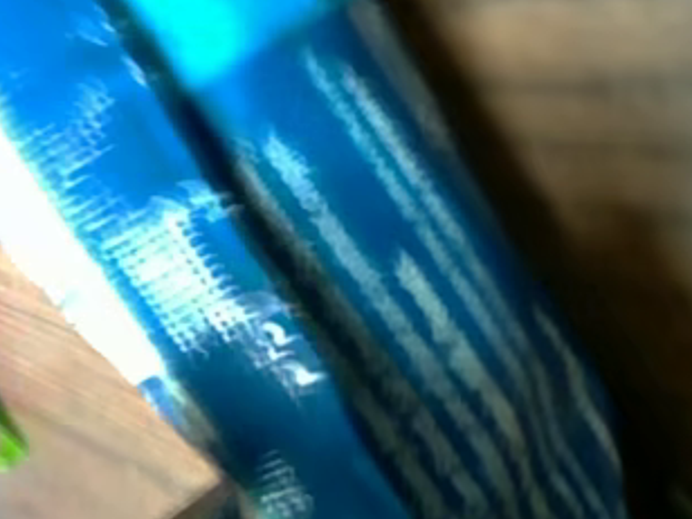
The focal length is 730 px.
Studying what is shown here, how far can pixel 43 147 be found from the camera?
0.065 metres

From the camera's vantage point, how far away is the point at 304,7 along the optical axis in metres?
0.064

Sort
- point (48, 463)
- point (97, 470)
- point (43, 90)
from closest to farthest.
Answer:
1. point (43, 90)
2. point (97, 470)
3. point (48, 463)

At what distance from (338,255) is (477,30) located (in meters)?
0.027

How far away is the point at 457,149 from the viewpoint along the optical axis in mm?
77

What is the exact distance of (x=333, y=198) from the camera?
0.218ft

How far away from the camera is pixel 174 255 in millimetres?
65

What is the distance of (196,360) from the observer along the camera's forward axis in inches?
2.68

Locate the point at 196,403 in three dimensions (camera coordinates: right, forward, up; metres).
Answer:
(-0.013, 0.070, -0.013)

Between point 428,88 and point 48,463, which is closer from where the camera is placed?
point 428,88

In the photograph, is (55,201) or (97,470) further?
(97,470)

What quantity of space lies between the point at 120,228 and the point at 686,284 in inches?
2.18

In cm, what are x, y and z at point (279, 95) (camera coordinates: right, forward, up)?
(-0.5, 6.4, 1.4)

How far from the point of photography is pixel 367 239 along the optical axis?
6.8 centimetres

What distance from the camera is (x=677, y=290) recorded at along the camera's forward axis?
7.4cm

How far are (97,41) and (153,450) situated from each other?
0.491 ft

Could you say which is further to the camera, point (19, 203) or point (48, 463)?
point (48, 463)

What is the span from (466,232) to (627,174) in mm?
17

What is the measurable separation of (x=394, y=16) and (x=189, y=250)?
0.109 feet

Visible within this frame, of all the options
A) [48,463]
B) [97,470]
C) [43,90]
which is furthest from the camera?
[48,463]

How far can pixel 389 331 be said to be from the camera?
6.8cm

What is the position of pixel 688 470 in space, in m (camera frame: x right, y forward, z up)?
(0.043, 0.087, -0.027)
